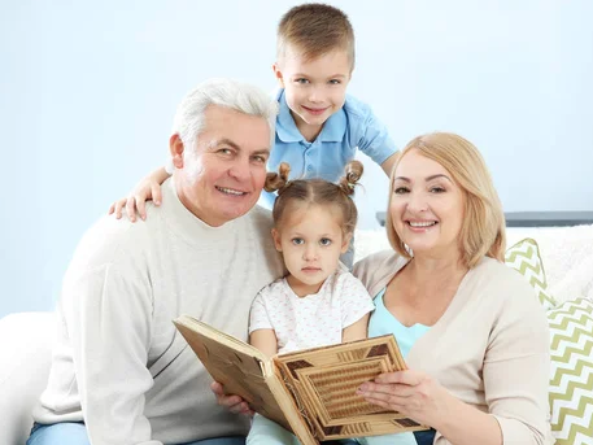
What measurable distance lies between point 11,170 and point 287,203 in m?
2.09

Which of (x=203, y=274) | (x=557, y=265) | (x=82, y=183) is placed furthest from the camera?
(x=82, y=183)

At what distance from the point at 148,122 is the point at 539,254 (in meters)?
1.86

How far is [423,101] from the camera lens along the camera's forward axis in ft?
12.2

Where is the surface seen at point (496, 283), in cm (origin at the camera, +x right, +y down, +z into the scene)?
(41, 12, 195)

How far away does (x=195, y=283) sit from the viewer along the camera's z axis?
6.61 feet

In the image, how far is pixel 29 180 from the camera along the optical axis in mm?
3843

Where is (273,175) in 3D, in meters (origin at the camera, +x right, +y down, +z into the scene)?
(-0.05, -0.10, 2.15)

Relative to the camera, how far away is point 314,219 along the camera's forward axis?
205 cm

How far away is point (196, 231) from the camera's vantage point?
2.03 m

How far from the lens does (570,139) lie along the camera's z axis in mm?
3719

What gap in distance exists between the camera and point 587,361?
225cm

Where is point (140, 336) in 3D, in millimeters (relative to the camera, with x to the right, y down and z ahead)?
(-316, 232, 1947)

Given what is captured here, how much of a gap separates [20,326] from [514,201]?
2.05 meters

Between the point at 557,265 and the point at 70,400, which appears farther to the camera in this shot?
the point at 557,265

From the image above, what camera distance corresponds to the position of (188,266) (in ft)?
6.60

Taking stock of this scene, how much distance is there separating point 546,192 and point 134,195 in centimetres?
216

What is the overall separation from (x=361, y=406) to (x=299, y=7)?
113 centimetres

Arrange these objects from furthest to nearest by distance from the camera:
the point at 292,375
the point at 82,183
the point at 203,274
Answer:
the point at 82,183
the point at 203,274
the point at 292,375

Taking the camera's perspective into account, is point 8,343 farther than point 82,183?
No

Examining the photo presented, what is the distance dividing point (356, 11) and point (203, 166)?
6.38 feet

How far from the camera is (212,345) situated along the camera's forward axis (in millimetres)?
1747

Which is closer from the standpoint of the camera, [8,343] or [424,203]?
[424,203]
